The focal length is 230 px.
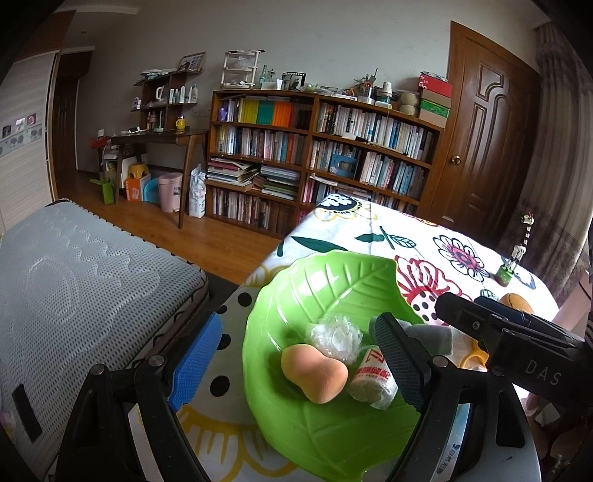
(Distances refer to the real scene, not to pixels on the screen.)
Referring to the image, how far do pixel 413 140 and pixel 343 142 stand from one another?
45.5cm

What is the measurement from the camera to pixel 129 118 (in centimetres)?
175.9

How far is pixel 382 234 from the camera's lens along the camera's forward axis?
41.3 centimetres

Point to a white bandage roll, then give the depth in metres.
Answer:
(372, 382), 0.141 metres

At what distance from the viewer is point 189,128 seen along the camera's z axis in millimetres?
1649

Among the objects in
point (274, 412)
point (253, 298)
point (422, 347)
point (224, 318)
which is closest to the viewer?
point (422, 347)

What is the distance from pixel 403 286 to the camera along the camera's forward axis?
297mm

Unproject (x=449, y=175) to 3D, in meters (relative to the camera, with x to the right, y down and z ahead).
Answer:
(1.081, -0.541, 1.302)

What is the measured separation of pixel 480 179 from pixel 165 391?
6.261 ft

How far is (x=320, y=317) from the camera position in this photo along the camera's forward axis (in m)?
0.233

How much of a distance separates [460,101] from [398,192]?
864 mm

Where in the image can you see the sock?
(430, 335)

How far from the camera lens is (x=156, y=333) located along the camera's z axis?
1.645 feet

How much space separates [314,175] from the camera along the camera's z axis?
55.91 inches

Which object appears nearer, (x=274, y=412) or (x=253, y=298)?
(x=274, y=412)

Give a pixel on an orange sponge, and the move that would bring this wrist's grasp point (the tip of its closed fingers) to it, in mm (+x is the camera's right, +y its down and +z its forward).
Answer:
(313, 373), offset (12, 53, 17)

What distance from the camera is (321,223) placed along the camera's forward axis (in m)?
0.419

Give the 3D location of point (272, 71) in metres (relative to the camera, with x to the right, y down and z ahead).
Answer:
(-0.185, -1.336, 1.299)

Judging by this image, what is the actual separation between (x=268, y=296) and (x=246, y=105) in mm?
1670

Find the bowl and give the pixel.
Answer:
[333,285]

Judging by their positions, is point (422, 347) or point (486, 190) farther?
point (486, 190)
